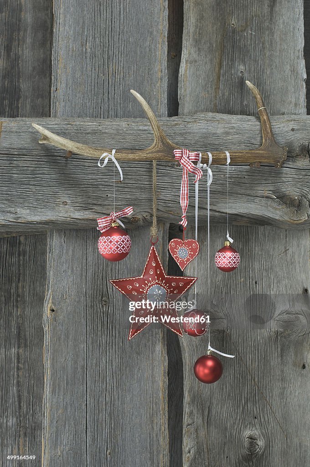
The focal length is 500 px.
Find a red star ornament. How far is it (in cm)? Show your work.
Position in the image: (153, 293)
Opposite edges: (152, 245), (159, 322)
Apparent size = sqrt((159 - 152)^2 + (322 - 245)^2) = 77 px
Physical size: about 14.0 cm
Distance = focal length * physical size / apparent size = 500 * 14.0 / 77 = 90.9 cm
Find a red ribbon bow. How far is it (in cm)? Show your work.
Position in the image: (187, 168)
Opposite edges: (184, 226), (187, 149)
Apparent size = sqrt((187 - 184)^2 + (226 - 149)^2) = 77 px
Physical size: about 13.4 cm
Distance = focal length * physical size / apparent size = 500 * 13.4 / 77 = 87.0 cm
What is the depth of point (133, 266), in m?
0.998
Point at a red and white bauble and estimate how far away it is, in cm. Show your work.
Position in the image: (114, 243)
Opposite edges: (112, 260), (116, 222)
Apparent size = sqrt((116 - 112)^2 + (260 - 222)^2) = 38 px
Physical size: about 6.7 cm
Distance = focal length * physical size / apparent size = 500 * 6.7 / 38 = 88.2 cm
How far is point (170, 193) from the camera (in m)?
0.973
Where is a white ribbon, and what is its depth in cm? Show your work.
Position in the image: (228, 170)
Opposite edges: (227, 151), (230, 242)
Apparent size = sqrt((230 - 227)^2 + (242 - 151)^2) = 91 px
Physical size: about 16.6 cm
Distance = focal length * physical size / apparent size = 500 * 16.6 / 91 = 91.2 cm
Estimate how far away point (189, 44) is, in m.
1.020
